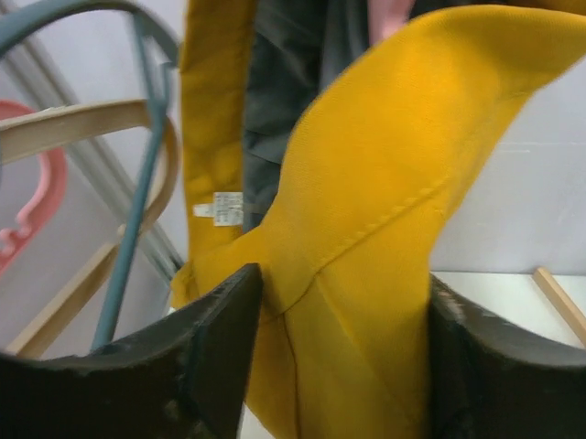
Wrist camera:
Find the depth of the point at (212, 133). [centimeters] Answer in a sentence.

The point at (212, 133) appears at a camera distance of 18.1 cm.

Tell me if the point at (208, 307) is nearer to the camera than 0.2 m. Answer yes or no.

Yes.

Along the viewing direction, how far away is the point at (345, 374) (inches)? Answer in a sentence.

In this image, the depth of the point at (345, 374) is roughly 4.4 in.

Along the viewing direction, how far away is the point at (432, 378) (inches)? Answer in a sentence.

The point at (432, 378) is at a depth of 3.9 in.

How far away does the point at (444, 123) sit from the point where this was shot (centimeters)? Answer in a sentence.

The z-distance from the camera to the point at (444, 123) is 10.1 cm.

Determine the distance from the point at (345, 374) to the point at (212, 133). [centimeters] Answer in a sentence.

The 3D distance between the point at (345, 374) and the point at (212, 133) comes to 11.9 cm.

